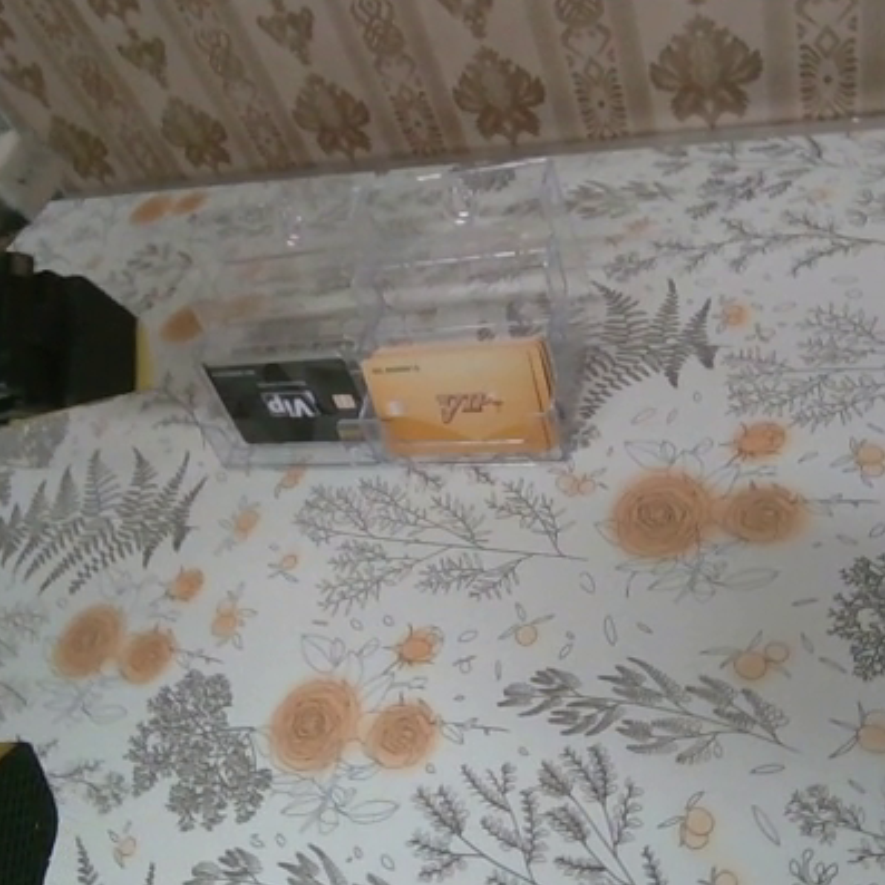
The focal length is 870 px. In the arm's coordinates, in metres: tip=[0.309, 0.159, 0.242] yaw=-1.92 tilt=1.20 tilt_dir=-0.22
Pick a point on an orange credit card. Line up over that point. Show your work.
Orange credit card: pixel (462, 393)
Spot straight below the gripper: below the picture
Offset right in the picture ≈ -0.065 m
Offset up in the picture ≈ 0.260 m
Picture right, in the arm's axes = (cos(yaw), sin(yaw)) = (cos(-1.92), sin(-1.92)) = (-0.342, -0.940)
Picture up, in the arm's axes = (-sin(yaw), cos(yaw)) = (0.940, -0.342)
Move = offset right × picture right + offset up × picture up = -0.065 × (-0.342, -0.940) + 0.260 × (0.940, -0.342) = (0.267, -0.028) m
Goal = tip + move = (0.309, 0.159) + (0.267, -0.028) = (0.576, 0.131) m
Distance to move = √(0.267² + (-0.028)²) = 0.268 m
Lined up before moving (within 0.02 m)? 0.268 ≥ 0.02, so no
